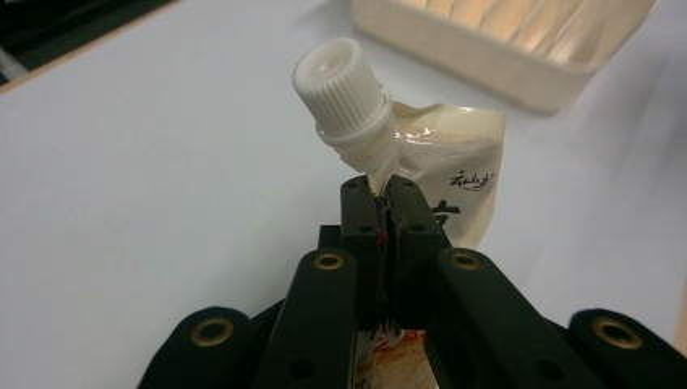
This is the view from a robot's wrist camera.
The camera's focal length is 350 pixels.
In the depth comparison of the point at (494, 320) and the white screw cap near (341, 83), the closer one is the point at (494, 320).
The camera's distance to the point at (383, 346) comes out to 9.0 cm.
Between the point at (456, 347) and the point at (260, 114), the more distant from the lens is the point at (260, 114).
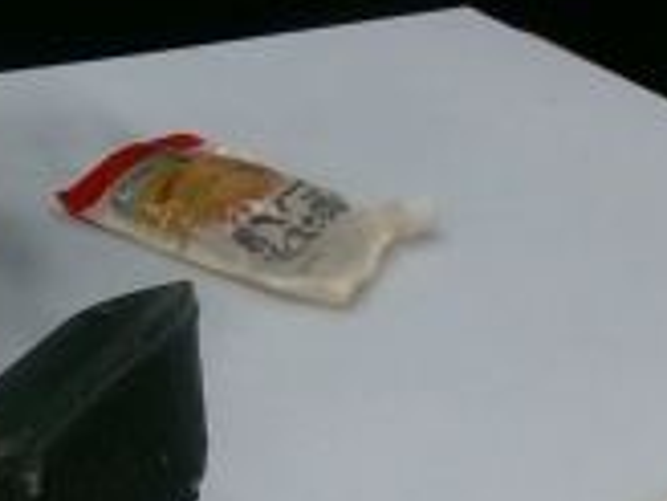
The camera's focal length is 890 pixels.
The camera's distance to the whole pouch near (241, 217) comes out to 42.4 cm.
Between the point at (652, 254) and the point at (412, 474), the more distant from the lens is the point at (652, 254).
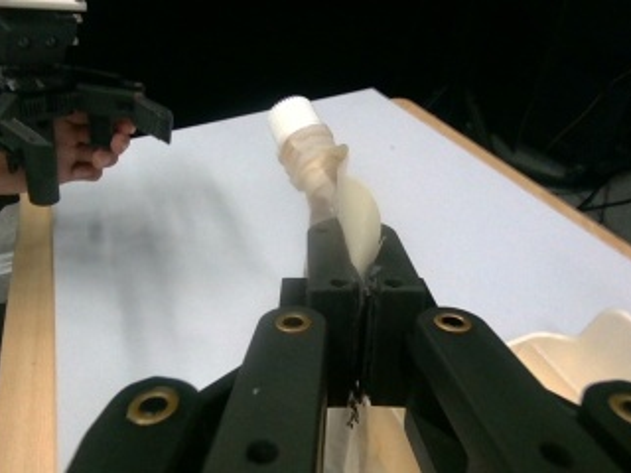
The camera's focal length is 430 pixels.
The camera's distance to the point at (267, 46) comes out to 115.0 cm.
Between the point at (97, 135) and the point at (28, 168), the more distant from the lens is the point at (97, 135).
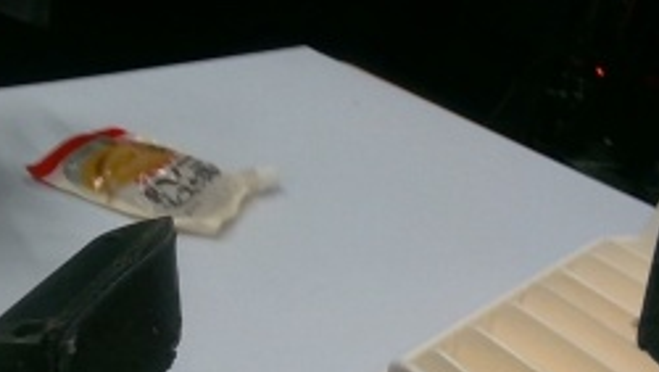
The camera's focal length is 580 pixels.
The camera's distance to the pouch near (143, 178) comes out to 41.6 cm.
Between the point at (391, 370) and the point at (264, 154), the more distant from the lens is the point at (264, 154).
